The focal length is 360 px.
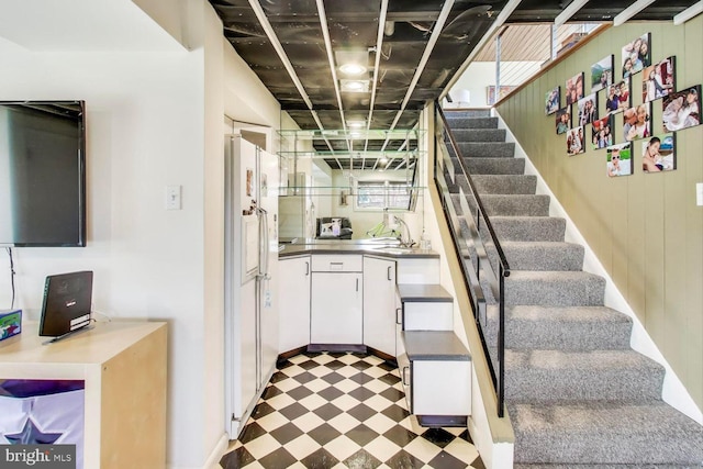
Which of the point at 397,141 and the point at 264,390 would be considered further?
the point at 397,141

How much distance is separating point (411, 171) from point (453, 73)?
54.6 inches

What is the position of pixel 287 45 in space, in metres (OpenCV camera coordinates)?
(-0.41, -1.21, 2.29)

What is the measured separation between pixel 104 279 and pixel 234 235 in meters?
0.65

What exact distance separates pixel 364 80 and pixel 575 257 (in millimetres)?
2136

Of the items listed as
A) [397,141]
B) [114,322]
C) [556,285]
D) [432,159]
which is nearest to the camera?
[114,322]

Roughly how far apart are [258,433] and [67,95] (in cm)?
208

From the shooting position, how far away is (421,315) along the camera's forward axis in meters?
2.50

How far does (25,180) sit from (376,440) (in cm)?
221

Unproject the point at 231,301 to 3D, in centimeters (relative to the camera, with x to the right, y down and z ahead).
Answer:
(-69, 39, 206)

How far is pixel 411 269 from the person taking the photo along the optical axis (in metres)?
2.94

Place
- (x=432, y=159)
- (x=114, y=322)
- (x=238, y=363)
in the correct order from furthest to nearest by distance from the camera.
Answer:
(x=432, y=159)
(x=238, y=363)
(x=114, y=322)

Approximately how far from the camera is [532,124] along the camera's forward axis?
3.45 meters

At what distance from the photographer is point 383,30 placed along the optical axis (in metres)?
2.03

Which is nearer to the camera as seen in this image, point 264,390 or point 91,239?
point 91,239

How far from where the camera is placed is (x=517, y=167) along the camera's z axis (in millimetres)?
3586

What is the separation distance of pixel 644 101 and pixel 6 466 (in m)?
3.52

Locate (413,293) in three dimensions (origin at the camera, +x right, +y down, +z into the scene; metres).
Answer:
(0.45, 0.43, 2.60)

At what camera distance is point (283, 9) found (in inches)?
72.3

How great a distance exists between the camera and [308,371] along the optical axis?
2.96m

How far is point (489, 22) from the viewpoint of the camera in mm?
1973

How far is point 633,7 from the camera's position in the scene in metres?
1.75

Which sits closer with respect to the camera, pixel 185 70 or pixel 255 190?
pixel 185 70
